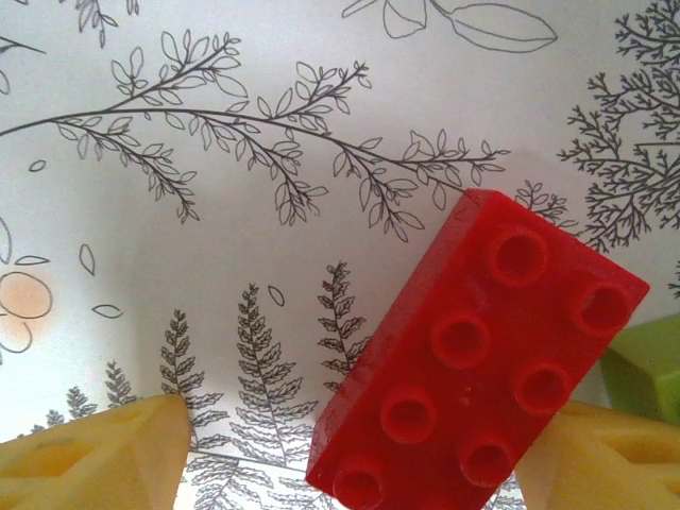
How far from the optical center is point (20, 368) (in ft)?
0.319

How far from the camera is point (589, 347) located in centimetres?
6.9

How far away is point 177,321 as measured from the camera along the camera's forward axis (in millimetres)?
93

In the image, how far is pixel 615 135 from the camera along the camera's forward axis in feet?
0.269

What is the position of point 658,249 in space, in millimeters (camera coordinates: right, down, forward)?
(66, -1, 86)

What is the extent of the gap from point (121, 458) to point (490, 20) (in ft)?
0.334

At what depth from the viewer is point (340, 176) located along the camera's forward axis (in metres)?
0.086

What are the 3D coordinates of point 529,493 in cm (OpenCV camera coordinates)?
(3.7, 4.8, 8.2)

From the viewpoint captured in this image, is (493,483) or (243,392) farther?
(243,392)

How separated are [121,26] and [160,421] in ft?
0.259

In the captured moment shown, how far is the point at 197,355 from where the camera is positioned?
0.310ft

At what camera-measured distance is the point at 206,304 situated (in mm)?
92

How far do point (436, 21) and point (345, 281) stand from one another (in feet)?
0.179

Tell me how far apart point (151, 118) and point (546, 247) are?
8.0cm

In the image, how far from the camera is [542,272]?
65mm
